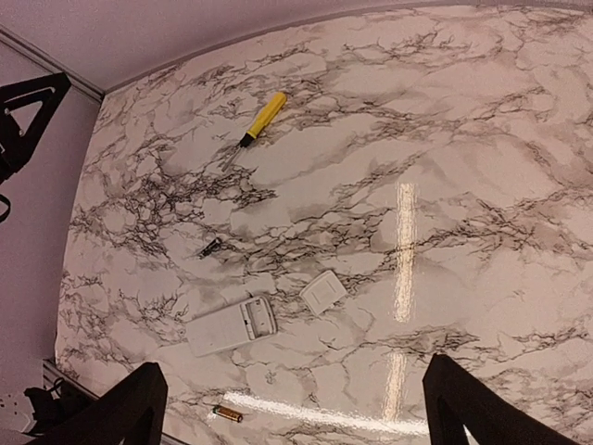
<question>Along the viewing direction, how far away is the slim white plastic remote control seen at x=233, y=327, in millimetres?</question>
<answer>387 millimetres</answer>
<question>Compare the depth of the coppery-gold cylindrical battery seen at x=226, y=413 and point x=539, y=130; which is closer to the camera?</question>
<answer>Point x=539, y=130</answer>
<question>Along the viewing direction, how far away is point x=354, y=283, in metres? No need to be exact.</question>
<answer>0.36 metres</answer>
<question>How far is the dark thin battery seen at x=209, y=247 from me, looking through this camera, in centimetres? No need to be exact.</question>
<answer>44 centimetres</answer>
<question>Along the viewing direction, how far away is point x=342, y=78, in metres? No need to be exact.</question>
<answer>0.43 metres</answer>
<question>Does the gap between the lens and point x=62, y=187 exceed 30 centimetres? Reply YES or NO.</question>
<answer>YES</answer>
